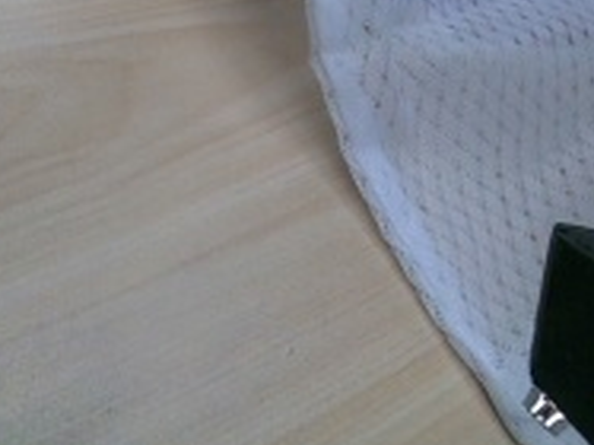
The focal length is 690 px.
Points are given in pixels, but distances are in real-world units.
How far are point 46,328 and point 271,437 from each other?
5.5 cm

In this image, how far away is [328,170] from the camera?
19.9 centimetres

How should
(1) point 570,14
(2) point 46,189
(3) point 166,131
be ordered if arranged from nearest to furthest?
(2) point 46,189, (3) point 166,131, (1) point 570,14

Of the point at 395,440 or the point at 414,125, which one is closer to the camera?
the point at 395,440

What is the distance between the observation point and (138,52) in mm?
195

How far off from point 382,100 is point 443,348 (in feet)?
0.23

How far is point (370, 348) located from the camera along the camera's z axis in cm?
17.5

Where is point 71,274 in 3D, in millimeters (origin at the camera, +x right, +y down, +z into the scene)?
(-52, 12, 155)

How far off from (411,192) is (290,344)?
64 mm

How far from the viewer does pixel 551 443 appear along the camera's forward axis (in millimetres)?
179

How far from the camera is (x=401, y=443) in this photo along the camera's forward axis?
0.17 m

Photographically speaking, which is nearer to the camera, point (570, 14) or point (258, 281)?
point (258, 281)

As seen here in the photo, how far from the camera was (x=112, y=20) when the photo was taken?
198 mm

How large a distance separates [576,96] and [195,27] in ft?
0.40

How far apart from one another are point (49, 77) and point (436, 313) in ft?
0.40

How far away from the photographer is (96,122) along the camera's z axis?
178 millimetres

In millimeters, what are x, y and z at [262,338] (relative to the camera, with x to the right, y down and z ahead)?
(-9, 27, 165)

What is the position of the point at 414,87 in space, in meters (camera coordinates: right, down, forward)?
(0.033, -0.040, 0.210)

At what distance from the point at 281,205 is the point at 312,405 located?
5.3 centimetres

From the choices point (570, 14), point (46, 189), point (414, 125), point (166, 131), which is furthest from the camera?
point (570, 14)

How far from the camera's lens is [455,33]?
0.22 m

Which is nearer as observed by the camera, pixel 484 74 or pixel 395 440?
pixel 395 440

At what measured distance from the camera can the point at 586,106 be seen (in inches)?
9.22
